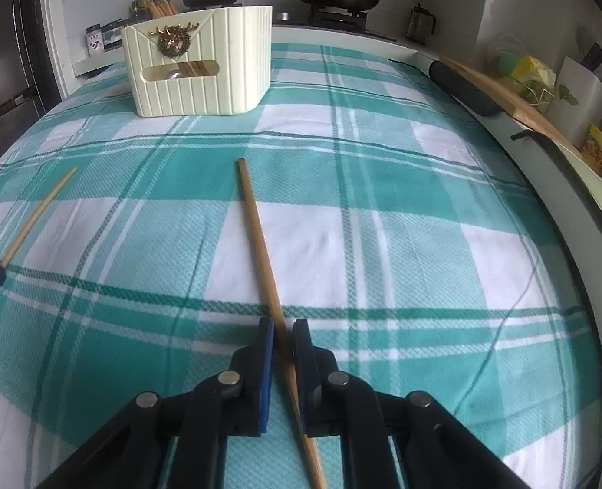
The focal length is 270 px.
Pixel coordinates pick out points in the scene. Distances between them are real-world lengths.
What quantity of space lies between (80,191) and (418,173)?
1.027 ft

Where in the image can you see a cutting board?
(503, 93)

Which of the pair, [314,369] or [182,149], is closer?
[314,369]

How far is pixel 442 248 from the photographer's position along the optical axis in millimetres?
171

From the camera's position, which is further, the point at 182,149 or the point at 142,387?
the point at 182,149

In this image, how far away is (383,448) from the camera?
0.045 m

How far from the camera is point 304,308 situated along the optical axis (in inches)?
5.38

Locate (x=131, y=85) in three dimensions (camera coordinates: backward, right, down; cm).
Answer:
(-22.8, -19.6, -19.3)

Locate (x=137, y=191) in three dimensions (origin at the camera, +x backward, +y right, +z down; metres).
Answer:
(-0.180, -0.129, -0.044)

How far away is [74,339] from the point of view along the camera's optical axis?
0.104 m

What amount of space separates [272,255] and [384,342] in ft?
0.261

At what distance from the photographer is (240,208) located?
17.6 centimetres

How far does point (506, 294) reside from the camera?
151 mm

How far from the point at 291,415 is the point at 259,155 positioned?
0.194 metres

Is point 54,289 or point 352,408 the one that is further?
point 54,289

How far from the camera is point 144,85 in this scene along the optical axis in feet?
0.750

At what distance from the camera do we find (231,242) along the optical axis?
15.8 centimetres

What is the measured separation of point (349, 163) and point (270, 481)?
22.8 cm
